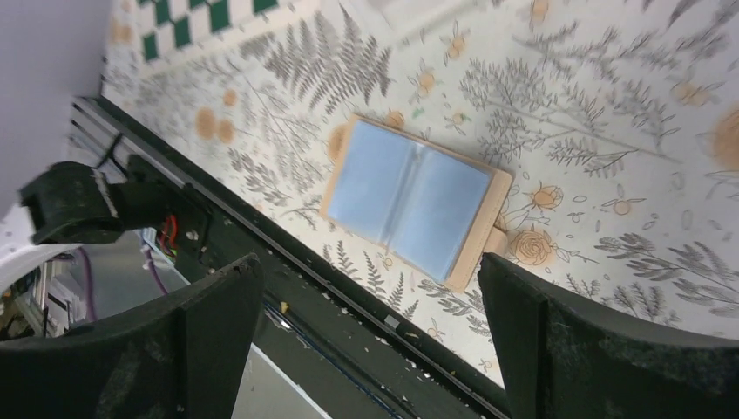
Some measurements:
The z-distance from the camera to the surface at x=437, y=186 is 0.30 m.
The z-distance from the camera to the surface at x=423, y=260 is 0.31 m.
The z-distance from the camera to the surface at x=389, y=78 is 0.33 m.
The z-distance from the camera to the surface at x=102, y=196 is 0.42 m.
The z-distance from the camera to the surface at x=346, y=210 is 0.35 m.
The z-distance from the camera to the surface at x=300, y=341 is 0.41 m.
